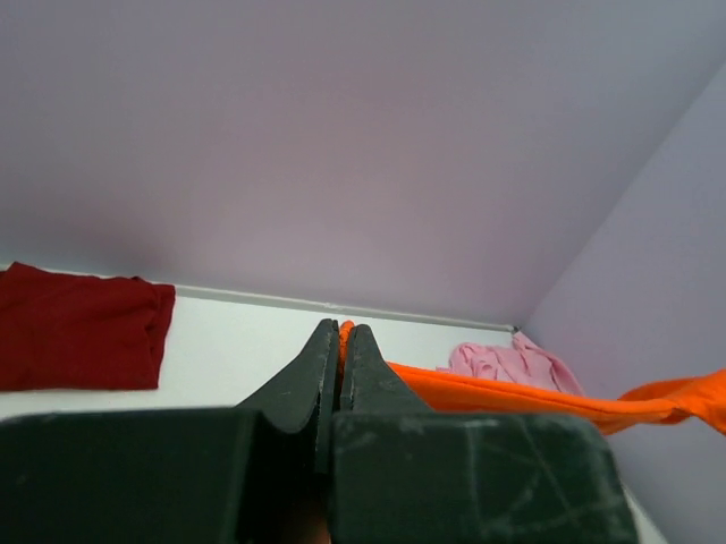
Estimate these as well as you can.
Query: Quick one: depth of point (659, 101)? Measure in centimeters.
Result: Roughly 83.5 cm
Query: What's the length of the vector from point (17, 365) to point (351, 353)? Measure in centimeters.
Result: Roughly 61.5 cm
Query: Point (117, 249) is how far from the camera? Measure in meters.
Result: Roughly 0.740 m
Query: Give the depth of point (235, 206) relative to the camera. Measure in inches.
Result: Roughly 29.4 in
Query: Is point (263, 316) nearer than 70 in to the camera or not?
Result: Yes
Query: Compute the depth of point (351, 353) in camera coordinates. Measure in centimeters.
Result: Roughly 10.8 cm
